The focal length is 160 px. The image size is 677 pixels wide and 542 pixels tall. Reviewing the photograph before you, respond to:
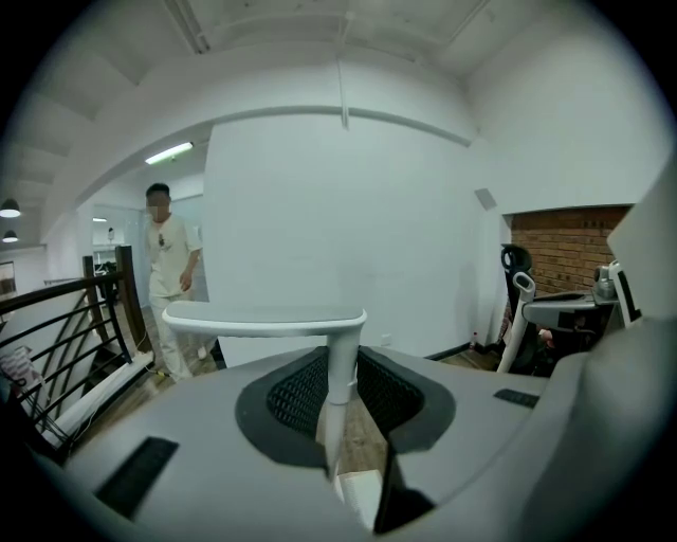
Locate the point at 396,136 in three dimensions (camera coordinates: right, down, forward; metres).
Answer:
(0.437, -1.026, 0.983)

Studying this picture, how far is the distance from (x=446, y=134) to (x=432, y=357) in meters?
2.071

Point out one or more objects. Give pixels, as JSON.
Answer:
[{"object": "flat crossbar", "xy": [266, 317]}, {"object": "white stem", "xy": [340, 386]}]

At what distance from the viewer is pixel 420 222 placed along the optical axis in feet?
3.594

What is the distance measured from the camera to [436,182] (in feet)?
3.524

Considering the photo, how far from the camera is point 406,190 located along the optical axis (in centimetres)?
105.1

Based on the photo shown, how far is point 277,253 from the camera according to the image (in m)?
0.994

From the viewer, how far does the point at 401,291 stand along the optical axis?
1144 mm

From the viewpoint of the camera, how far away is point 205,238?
0.912m

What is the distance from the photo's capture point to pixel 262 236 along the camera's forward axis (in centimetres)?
96.7

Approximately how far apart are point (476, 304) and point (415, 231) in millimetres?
1046

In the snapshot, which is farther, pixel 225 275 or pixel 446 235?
pixel 446 235

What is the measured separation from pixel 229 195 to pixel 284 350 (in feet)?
3.850

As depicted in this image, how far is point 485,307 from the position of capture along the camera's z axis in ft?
4.095

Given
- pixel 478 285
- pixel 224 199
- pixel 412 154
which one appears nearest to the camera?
pixel 224 199

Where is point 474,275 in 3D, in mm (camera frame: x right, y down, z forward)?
(1266, 63, 1238)

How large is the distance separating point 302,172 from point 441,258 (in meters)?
1.223

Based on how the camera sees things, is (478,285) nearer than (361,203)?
No
